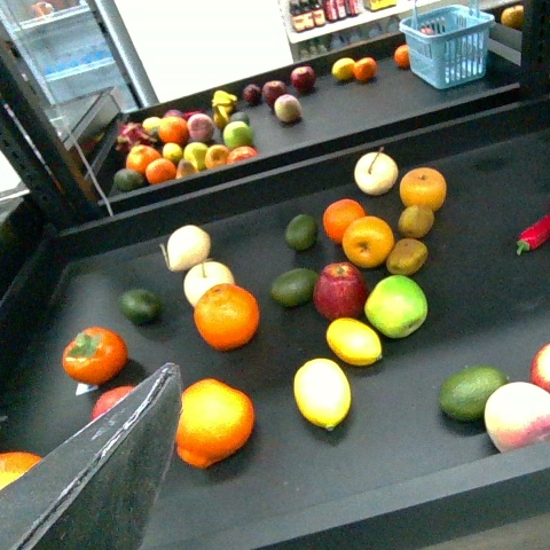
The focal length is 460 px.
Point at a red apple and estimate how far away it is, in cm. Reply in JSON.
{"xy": [340, 289], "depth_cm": 65.2}
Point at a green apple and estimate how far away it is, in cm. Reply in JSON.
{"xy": [395, 305], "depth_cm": 60.7}
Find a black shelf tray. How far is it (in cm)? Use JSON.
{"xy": [486, 309], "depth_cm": 64.8}
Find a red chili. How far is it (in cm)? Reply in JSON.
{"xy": [537, 226], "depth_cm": 72.2}
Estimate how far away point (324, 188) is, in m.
1.012
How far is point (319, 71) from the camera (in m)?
1.753
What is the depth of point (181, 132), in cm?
144.7
